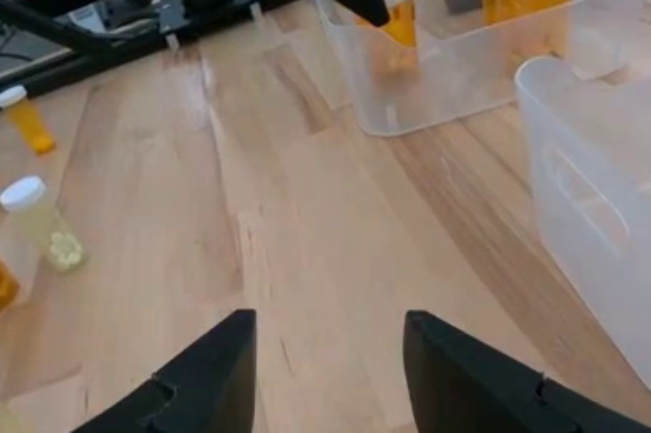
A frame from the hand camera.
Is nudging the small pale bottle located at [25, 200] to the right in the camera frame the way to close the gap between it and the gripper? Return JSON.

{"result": "yes"}

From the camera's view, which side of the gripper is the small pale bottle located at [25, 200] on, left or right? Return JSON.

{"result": "left"}

